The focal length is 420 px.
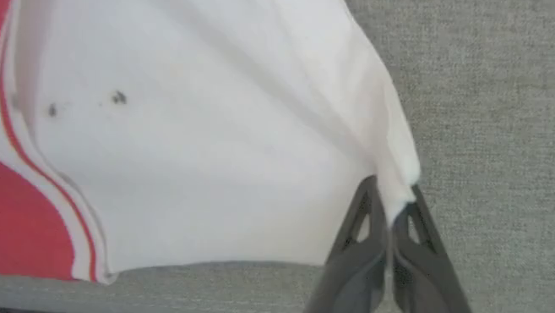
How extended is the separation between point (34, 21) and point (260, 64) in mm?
73

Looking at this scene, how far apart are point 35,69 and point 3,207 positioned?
56mm

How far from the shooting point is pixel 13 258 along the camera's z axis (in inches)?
6.97

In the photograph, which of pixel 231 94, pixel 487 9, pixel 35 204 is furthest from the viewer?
pixel 35 204

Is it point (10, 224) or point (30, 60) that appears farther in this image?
point (10, 224)

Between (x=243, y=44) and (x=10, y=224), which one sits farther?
(x=10, y=224)

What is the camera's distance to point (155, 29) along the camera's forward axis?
0.140m

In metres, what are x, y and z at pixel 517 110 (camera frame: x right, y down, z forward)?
(0.073, -0.014, 0.116)

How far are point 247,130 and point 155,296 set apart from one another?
0.082 meters

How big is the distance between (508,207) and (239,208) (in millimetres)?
88

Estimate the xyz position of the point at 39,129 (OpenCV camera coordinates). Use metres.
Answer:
(-0.071, -0.008, 0.145)

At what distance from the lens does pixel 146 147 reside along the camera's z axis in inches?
5.49

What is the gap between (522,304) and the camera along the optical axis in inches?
5.35

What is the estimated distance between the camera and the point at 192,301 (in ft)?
0.563

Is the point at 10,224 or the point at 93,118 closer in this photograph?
the point at 93,118

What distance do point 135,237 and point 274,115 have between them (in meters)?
0.070

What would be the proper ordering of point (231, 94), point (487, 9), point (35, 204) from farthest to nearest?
point (35, 204)
point (231, 94)
point (487, 9)

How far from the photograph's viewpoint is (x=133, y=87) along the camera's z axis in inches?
5.54

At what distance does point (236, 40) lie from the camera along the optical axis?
0.434 feet

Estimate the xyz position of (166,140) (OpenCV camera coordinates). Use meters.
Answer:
(-0.033, -0.005, 0.139)

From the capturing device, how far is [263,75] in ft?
0.434

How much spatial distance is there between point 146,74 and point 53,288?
0.104 meters

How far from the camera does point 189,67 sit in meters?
0.140
